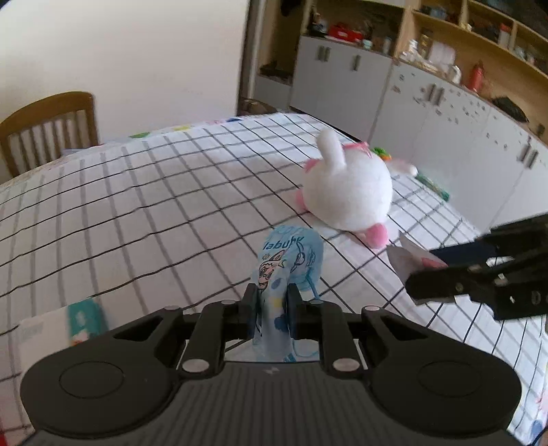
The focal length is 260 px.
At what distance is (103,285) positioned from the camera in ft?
0.626

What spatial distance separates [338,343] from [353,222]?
198 millimetres

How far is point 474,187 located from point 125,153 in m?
1.981

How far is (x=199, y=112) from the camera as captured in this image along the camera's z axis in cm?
113.1

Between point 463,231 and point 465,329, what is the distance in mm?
195

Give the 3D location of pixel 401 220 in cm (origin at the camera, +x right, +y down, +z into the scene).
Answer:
(17.8, -1.1, 32.1)

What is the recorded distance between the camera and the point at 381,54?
1.523 meters

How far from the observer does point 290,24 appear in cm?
215.8

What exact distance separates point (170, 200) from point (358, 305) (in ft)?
0.769

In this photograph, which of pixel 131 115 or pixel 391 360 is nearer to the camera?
pixel 391 360

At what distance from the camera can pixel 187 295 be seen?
20.2cm

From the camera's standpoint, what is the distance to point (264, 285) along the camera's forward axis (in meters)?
0.138

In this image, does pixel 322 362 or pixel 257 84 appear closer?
pixel 322 362

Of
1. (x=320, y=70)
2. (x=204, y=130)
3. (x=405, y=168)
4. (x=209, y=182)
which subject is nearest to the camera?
(x=405, y=168)

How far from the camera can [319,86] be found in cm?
209.3

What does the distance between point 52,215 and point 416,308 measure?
432 millimetres

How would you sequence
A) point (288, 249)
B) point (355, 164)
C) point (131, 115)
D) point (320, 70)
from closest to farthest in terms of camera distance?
point (288, 249)
point (355, 164)
point (131, 115)
point (320, 70)

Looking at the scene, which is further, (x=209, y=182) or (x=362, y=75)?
(x=362, y=75)

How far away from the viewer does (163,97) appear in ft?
3.137

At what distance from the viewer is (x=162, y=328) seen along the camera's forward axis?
7.7 centimetres

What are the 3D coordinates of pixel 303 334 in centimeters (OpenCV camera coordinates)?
(1.3, 4.3, 9.7)

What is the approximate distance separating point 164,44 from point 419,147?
178.5 cm

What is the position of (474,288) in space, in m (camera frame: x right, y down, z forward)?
(0.101, 0.029, 0.096)
